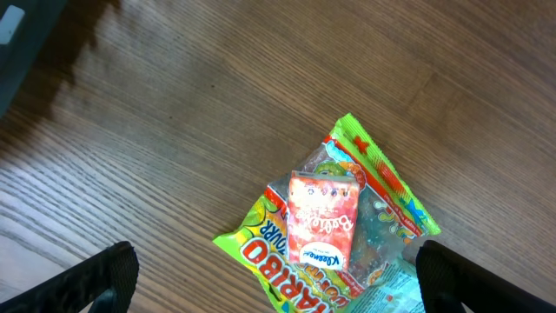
Q: 24 mm of clearance, enough for the pink packet?
A: no
Q: What depth does the camera see the Haribo bag at (x=306, y=288) at? Roughly is fine.
A: Looks like 249 mm.
Q: I'm wondering how far the pink packet at (x=323, y=196) is from the Haribo bag at (x=306, y=288). Roughly is fine.
A: roughly 96 mm
Q: how big is the pink packet lengthwise
Roughly is fine.
A: That's around 71 mm.
